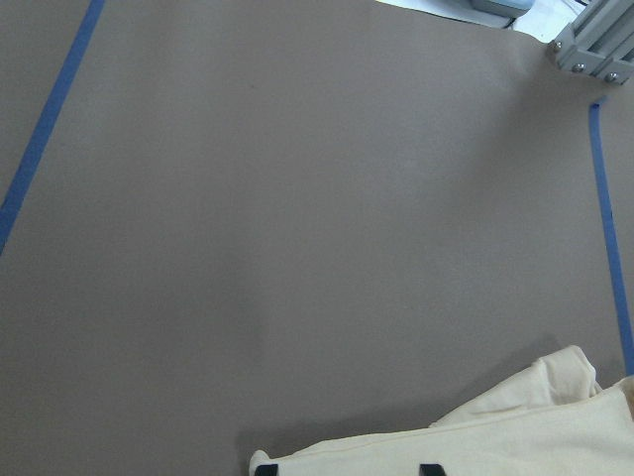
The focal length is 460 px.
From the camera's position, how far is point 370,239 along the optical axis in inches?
11.86

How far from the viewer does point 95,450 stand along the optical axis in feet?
0.744

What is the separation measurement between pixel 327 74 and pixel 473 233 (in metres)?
0.158

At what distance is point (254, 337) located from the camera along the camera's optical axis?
0.262m

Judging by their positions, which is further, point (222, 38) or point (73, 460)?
point (222, 38)

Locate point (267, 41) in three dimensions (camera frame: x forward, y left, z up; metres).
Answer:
(0.348, 0.037, 0.150)

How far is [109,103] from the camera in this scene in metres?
0.301

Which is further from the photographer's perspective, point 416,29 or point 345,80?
point 416,29

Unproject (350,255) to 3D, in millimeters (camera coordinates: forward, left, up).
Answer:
(294, -21, -9)

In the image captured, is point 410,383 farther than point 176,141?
No

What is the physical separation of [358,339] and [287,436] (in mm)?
67

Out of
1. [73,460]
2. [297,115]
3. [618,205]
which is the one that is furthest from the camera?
[618,205]

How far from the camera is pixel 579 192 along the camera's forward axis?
352mm

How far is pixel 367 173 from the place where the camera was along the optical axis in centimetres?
32.1

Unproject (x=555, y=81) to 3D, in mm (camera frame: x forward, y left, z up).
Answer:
(394, -204, 136)

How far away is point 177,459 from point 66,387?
2.66 inches

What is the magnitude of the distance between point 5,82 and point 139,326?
0.601ft

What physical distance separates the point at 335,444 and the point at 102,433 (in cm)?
11.9

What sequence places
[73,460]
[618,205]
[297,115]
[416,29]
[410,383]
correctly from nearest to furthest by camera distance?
[73,460] → [410,383] → [297,115] → [618,205] → [416,29]

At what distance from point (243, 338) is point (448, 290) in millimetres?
133

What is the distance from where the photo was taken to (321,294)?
28.0cm

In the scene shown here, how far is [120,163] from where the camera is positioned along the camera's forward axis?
287 mm

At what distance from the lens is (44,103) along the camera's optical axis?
0.957 feet
